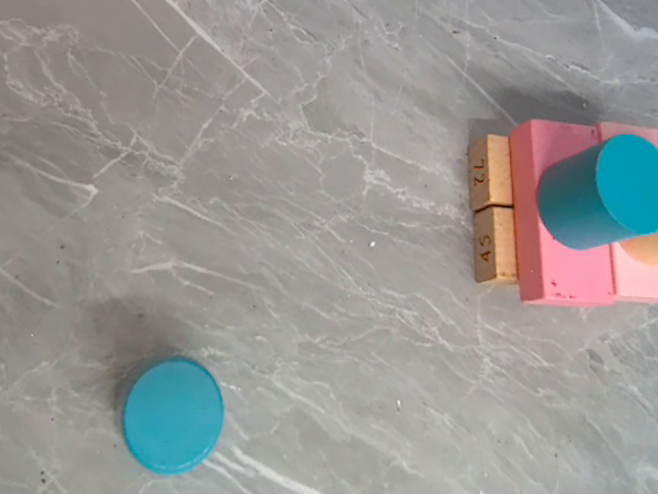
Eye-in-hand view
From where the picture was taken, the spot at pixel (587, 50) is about twelve inches away.
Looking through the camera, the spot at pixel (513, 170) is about ten inches away.
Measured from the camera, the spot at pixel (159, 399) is eight inches away.
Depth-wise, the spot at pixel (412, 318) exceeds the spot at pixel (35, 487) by two inches.
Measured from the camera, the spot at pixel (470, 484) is ten inches away.
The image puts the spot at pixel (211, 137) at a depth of nine inches.
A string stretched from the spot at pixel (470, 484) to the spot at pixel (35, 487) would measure six inches.
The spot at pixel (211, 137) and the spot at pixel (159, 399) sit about three inches from each other.
